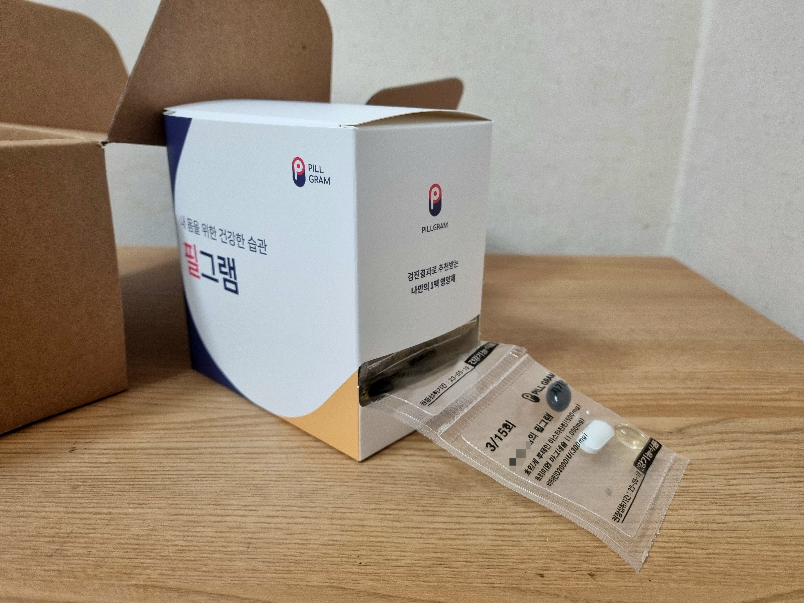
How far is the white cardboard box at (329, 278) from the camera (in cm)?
26.6
